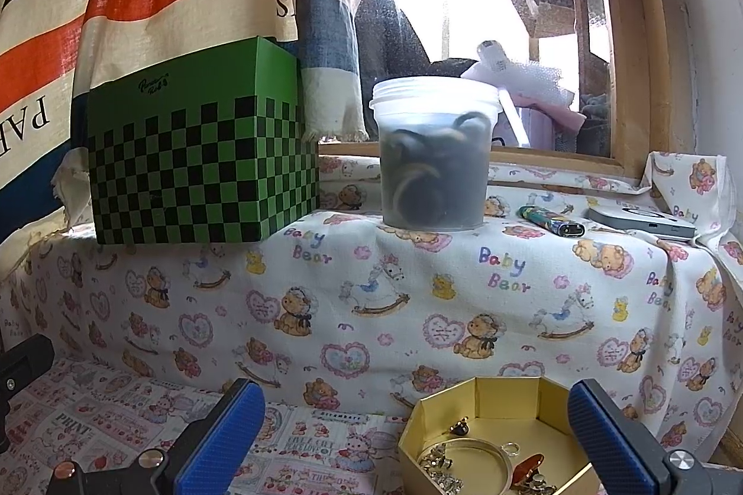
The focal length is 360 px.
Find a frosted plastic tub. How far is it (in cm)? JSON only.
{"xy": [435, 124], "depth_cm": 22.4}
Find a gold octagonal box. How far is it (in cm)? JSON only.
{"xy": [520, 415], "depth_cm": 26.0}
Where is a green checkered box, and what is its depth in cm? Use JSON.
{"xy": [198, 154], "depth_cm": 19.6}
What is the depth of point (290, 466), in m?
0.21
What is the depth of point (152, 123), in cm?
18.7
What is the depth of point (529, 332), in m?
0.25
